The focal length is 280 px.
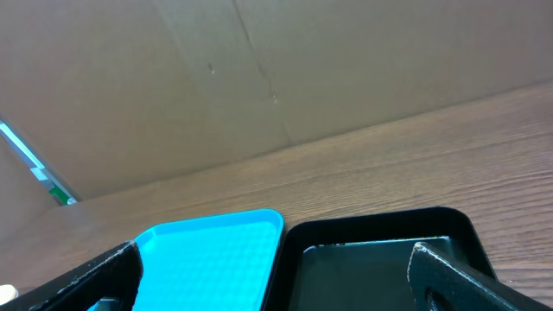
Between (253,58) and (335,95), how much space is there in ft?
0.612

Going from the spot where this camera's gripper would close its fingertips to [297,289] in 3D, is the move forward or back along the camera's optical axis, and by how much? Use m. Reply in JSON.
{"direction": "forward", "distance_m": 0.204}

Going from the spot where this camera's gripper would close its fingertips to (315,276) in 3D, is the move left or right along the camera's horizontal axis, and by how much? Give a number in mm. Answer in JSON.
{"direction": "right", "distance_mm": 46}

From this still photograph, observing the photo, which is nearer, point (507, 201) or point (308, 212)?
point (507, 201)

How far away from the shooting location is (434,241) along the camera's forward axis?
0.944ft

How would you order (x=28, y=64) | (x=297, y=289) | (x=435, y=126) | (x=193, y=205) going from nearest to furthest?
(x=297, y=289), (x=435, y=126), (x=193, y=205), (x=28, y=64)

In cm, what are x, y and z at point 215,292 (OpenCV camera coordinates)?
(-7.2, 17.2, 34.6)

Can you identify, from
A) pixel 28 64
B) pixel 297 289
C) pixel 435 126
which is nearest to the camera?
pixel 297 289

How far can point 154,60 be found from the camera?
61.3cm

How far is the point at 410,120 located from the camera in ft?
1.823

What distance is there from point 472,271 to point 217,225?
1.435 feet

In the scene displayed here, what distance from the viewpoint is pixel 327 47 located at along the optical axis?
542 millimetres

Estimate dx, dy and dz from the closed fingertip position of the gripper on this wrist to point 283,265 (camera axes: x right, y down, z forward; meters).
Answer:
(0.011, 0.087, 0.211)

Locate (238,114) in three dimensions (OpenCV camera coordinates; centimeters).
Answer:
(-8.2, -9.1, 64.5)

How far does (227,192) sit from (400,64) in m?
0.423

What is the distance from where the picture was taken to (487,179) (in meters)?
0.346

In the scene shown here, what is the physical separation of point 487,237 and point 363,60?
376mm

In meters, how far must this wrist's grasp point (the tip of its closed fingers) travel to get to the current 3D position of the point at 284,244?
0.237

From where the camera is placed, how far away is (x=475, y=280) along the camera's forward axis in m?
0.066

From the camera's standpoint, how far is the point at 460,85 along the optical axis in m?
0.533

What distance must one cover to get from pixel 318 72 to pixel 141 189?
57.6 centimetres

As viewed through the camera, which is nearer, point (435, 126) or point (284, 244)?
point (284, 244)

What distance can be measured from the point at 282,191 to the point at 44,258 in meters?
0.565

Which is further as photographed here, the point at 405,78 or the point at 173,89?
the point at 173,89

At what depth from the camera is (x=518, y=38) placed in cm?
47.8

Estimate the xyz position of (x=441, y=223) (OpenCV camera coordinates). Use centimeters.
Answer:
(16.9, 6.9, 28.0)

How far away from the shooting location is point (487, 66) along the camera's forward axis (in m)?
0.508
